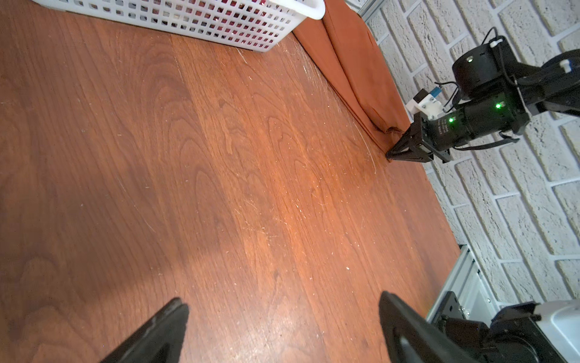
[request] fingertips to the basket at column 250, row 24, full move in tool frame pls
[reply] 4.6cm left; 14.5cm up; 26.7cm forward
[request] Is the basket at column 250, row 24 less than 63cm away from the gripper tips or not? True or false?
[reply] true
